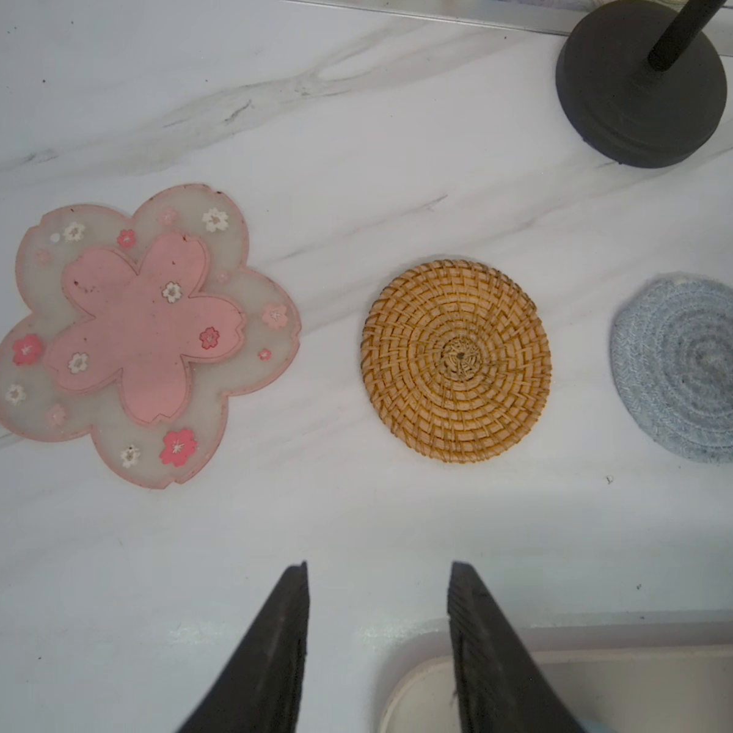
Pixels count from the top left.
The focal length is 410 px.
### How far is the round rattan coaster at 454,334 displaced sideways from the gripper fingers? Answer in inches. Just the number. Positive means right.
1.7

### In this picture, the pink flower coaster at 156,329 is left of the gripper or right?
left

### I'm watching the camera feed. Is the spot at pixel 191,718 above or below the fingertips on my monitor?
below

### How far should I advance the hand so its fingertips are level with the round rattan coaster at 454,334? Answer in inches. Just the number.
5.9

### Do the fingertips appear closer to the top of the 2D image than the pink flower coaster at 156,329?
no

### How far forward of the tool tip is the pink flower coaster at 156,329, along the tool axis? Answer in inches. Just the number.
5.6

